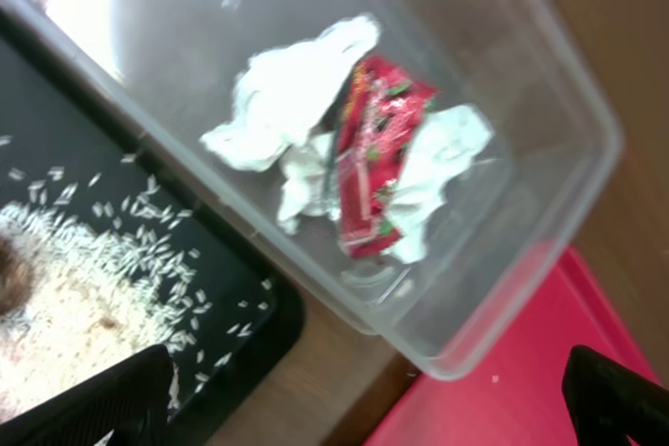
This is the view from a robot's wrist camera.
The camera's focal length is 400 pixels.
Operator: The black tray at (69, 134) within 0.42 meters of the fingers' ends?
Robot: Yes.
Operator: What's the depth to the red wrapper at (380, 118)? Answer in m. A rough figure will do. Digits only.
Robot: 0.25
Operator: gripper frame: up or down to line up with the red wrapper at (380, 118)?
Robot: up
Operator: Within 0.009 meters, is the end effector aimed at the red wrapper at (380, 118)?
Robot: No.
